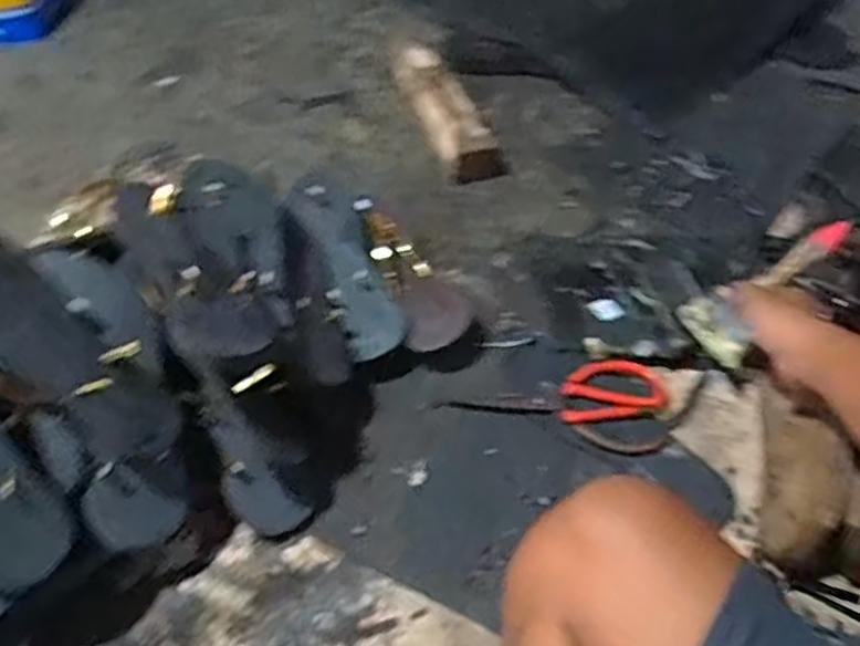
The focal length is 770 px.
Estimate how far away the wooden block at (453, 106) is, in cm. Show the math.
Edges: (402, 45), (488, 180)
Real span ≈ 20.4 cm
Span in the image = √((488 - 402)² + (180 - 45)²) = 160 px
Distance = focal length × real span / span in the image = 770 × 20.4 / 160 = 98.2 cm
